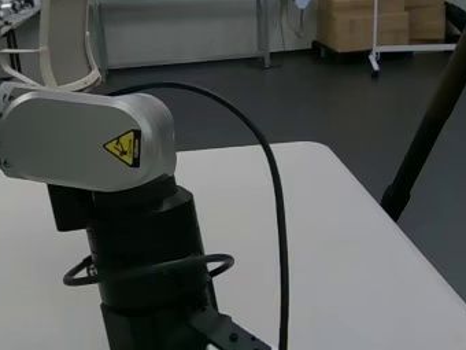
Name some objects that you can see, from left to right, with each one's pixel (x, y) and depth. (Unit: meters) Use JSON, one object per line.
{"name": "cardboard box", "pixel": [341, 32], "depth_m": 4.497}
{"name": "cardboard box", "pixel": [426, 24], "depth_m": 4.506}

